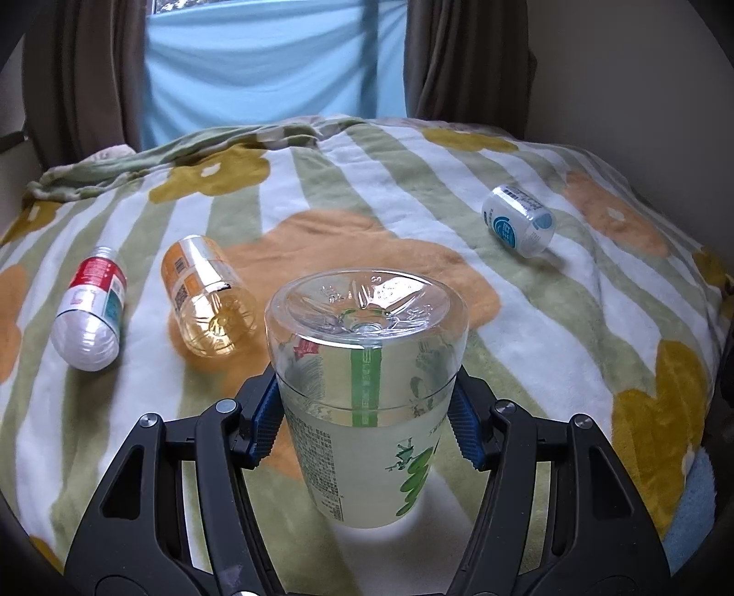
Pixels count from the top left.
- the point at (445, 484) distance from lens: 11.6 centimeters
- closer to camera (the point at (411, 398) vs the point at (297, 175)): The point at (411, 398)
- the point at (585, 242) camera distance: 28.2 centimeters
- the point at (364, 501) distance from lens: 8.6 centimeters
